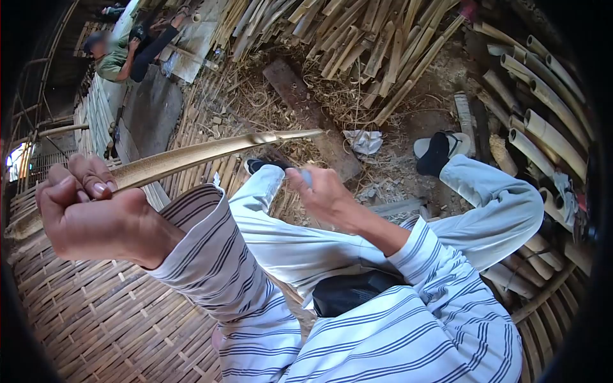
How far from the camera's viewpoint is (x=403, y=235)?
0.292m

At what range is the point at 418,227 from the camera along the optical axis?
28.4 centimetres

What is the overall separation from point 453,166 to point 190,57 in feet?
5.267

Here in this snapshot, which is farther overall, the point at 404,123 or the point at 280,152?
the point at 280,152

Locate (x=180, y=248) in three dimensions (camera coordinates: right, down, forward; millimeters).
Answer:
(-103, 49, 142)

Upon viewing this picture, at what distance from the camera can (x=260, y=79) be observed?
901 mm

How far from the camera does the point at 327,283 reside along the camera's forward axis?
0.395 metres

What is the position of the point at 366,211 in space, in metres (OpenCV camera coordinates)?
(0.105, 0.031, 0.299)

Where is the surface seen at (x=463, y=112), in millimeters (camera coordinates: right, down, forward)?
(646, -313, 528)

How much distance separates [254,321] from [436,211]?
786mm

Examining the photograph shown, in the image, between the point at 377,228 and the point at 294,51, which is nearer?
the point at 377,228

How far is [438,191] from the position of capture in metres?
0.667

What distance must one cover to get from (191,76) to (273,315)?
4.663 feet

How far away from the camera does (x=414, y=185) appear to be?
2.342 ft

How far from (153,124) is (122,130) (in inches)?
32.47

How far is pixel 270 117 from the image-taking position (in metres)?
0.899

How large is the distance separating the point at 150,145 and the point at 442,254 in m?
1.882

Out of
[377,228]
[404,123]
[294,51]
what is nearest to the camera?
[377,228]

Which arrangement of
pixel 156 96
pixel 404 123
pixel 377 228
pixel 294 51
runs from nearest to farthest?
pixel 377 228 → pixel 404 123 → pixel 294 51 → pixel 156 96

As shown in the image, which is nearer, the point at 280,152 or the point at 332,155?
the point at 332,155

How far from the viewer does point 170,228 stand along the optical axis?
0.159 metres

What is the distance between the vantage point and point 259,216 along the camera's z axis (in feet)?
1.759

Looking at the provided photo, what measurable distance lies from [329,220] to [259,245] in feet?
0.860
